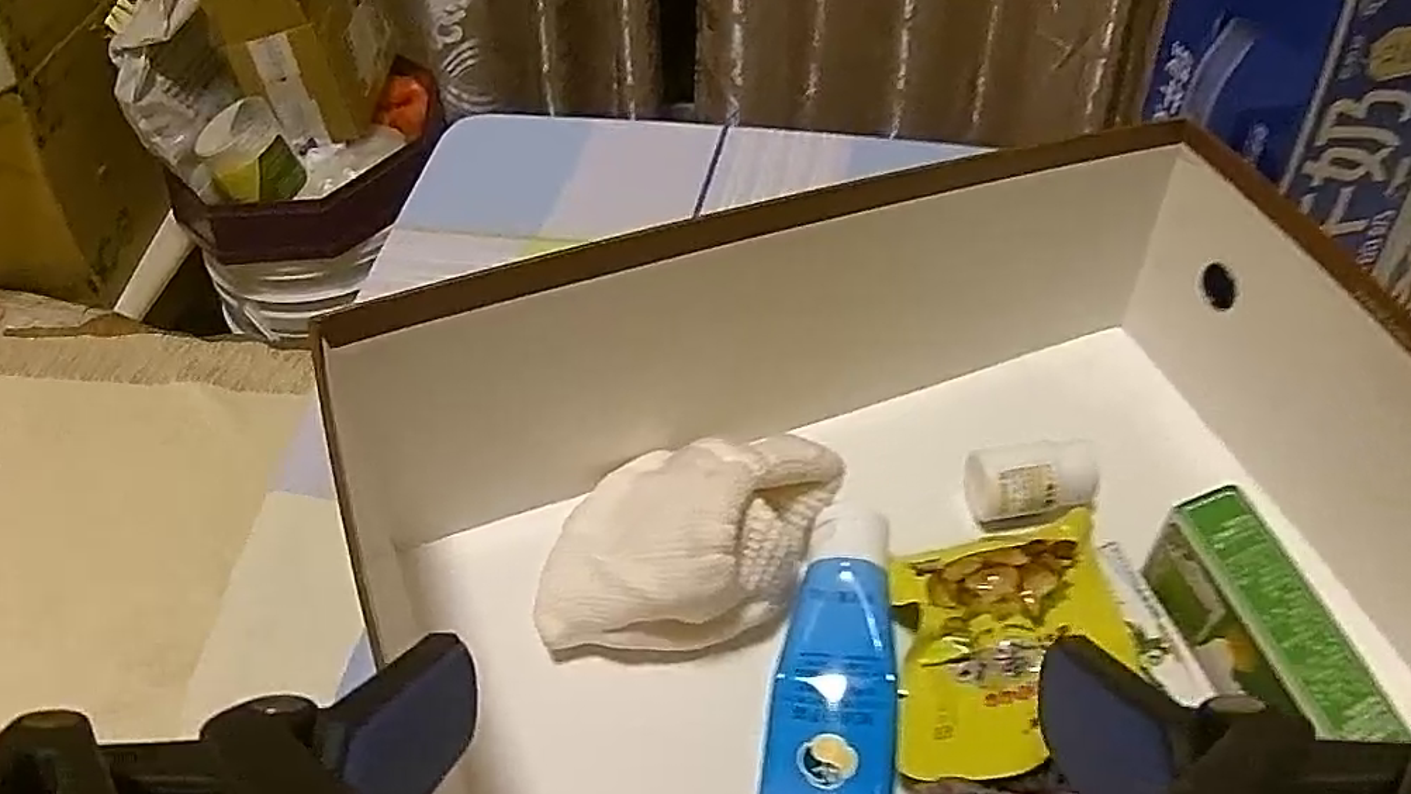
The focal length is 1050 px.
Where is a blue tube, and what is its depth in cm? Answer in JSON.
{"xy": [829, 728], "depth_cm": 32.0}
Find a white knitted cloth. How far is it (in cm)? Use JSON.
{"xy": [688, 544], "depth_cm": 32.1}
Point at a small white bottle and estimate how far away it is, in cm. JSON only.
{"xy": [1026, 477], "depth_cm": 38.0}
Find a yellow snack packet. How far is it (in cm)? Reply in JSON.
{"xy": [984, 644], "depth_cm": 32.3}
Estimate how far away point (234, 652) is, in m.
0.338
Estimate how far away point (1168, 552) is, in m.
0.337
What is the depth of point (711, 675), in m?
0.345
